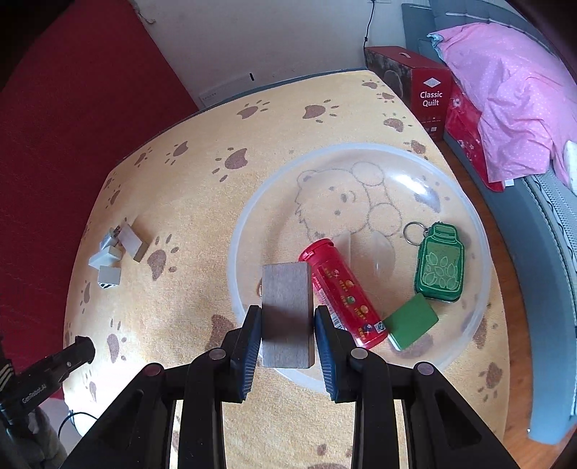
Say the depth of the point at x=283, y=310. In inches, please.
4.7 in.

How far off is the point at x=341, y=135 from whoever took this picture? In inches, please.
10.2 in.

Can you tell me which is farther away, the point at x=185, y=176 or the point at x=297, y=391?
The point at x=185, y=176.

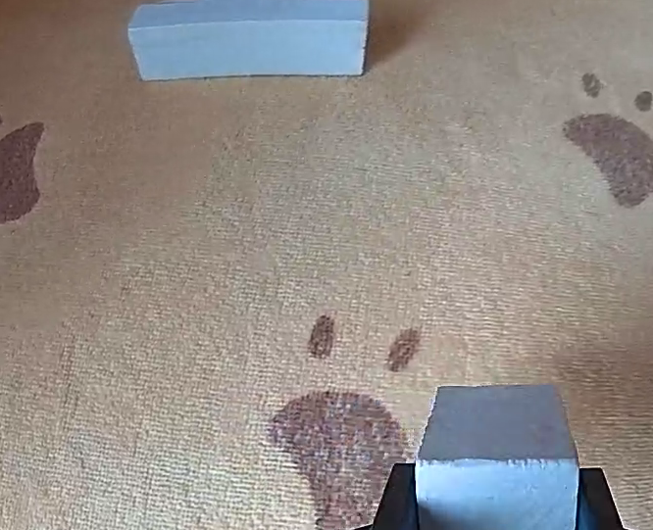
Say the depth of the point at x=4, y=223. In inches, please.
8.2 in.

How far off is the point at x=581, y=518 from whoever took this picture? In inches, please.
3.6 in.

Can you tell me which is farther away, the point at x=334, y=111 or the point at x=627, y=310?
The point at x=334, y=111.

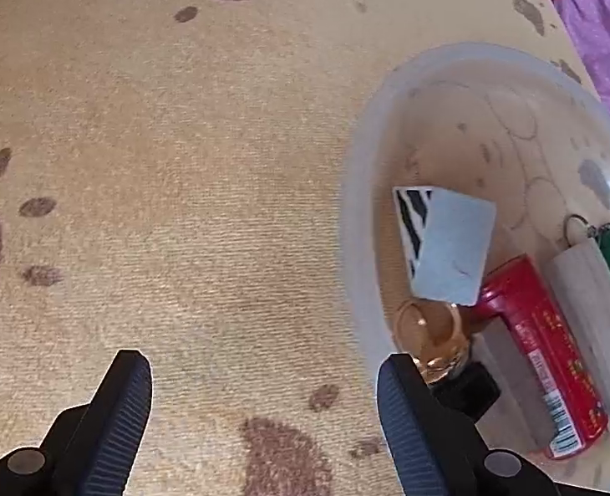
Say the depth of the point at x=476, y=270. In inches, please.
7.6 in.

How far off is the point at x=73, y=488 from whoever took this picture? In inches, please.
2.7 in.

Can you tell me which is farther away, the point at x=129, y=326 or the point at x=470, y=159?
The point at x=470, y=159.

